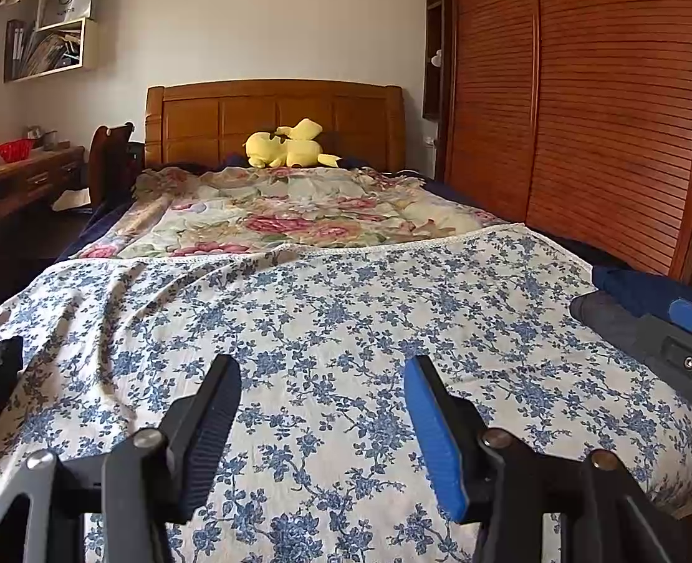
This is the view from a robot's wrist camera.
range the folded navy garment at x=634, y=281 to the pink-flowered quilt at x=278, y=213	1.14 metres
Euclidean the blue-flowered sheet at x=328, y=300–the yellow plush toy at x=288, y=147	1.30 metres
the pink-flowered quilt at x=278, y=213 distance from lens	1.36 metres
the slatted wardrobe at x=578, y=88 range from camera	0.93 metres
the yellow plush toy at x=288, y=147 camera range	1.82 metres
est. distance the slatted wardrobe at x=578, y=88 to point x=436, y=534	1.24 metres
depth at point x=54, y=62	1.35 metres
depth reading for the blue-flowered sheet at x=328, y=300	0.76 metres
